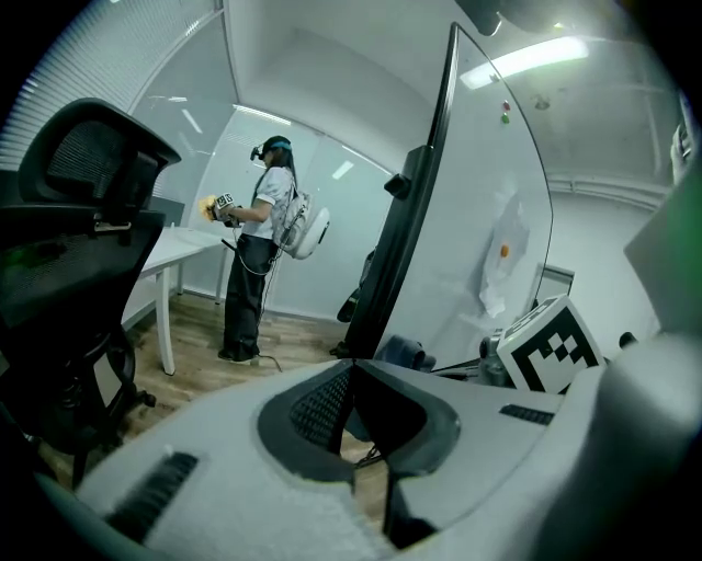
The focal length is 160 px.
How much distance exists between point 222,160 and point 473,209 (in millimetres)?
2246

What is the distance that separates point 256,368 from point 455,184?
1.439 metres

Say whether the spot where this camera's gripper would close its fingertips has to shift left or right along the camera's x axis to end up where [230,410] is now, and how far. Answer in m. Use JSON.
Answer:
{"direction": "left", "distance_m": 0.057}

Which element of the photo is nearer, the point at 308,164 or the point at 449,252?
the point at 449,252

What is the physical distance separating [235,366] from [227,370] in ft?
0.234

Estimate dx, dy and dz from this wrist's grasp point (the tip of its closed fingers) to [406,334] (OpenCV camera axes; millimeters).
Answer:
(70, 20, 111)

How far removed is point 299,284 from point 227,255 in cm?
90.3

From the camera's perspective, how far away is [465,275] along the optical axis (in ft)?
0.796

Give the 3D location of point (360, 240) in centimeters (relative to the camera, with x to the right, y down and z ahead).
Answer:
(12.7, -58.6, 225.3)

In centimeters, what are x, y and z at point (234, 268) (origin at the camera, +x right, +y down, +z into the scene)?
(-69.9, -8.1, 86.7)

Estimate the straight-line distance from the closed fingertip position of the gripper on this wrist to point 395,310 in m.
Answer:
0.101

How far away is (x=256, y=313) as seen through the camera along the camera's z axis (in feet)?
3.297

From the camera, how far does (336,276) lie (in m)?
2.226

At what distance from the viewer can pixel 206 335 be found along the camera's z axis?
1.088 m

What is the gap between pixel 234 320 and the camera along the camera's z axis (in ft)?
3.046

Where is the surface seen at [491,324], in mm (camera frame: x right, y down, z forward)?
(392, 118, 372)

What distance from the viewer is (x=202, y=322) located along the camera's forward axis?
1194mm

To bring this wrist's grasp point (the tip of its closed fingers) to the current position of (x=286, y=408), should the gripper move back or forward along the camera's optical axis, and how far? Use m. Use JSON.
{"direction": "back", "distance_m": 0.055}

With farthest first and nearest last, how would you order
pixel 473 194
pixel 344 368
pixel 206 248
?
1. pixel 206 248
2. pixel 473 194
3. pixel 344 368

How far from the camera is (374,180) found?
208.2 centimetres

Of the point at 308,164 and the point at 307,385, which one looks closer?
the point at 307,385

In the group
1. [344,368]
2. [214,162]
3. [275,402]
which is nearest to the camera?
[275,402]

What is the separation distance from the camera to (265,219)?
82.1 centimetres

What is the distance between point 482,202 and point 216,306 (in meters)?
2.167

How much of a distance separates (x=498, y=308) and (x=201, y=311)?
6.950ft

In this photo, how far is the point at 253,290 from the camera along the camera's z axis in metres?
0.925

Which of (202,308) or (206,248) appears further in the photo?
(202,308)
